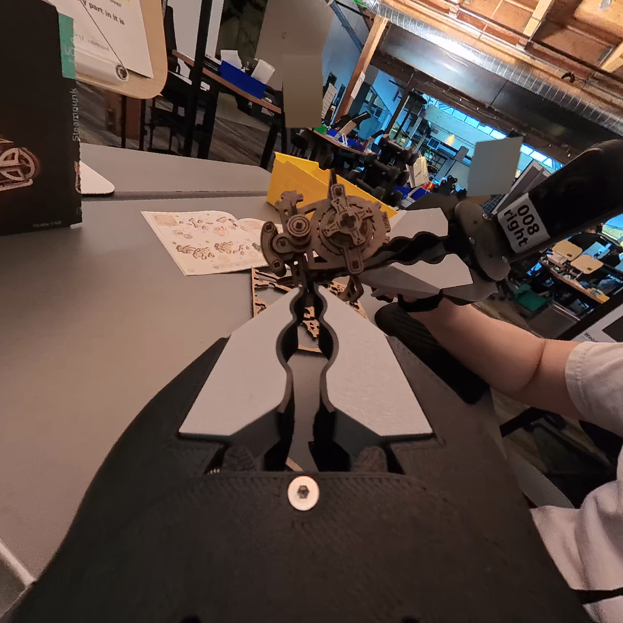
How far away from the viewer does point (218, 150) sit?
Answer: 3.521 m.
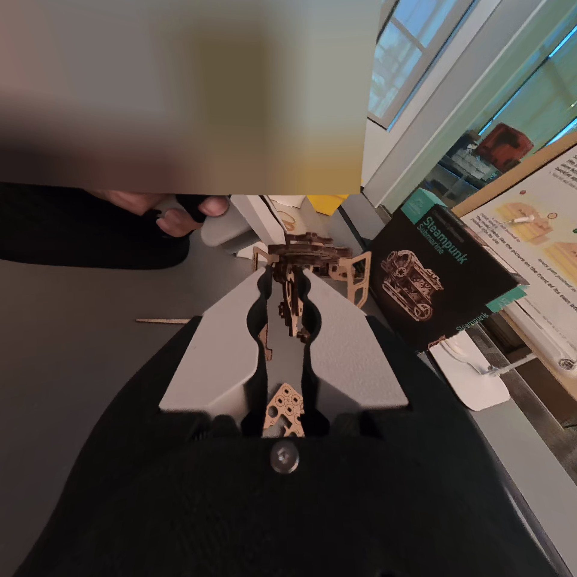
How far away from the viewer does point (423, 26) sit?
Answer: 2.320 m.
